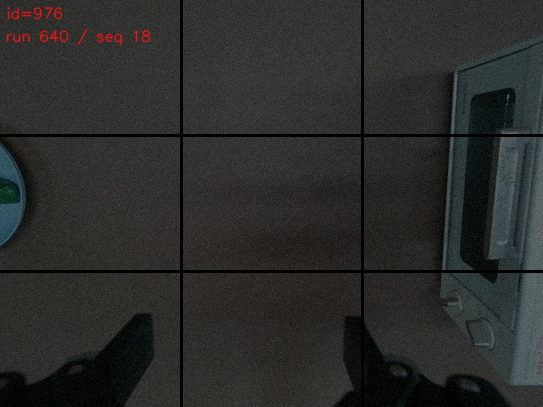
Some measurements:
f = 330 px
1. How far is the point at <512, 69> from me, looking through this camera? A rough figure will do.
about 34 centimetres
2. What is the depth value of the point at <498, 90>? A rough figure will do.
about 36 centimetres
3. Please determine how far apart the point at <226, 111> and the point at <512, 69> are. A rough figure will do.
about 36 centimetres
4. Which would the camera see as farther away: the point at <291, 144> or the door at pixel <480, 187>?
the point at <291, 144>
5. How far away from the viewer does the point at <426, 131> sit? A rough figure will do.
about 50 centimetres
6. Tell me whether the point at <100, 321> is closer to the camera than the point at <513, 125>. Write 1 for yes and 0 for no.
0
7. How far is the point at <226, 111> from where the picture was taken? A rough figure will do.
about 50 centimetres
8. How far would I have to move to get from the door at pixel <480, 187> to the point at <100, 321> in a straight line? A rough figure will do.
about 65 centimetres
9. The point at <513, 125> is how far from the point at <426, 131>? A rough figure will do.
about 16 centimetres
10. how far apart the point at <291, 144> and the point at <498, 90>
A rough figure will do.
about 27 centimetres
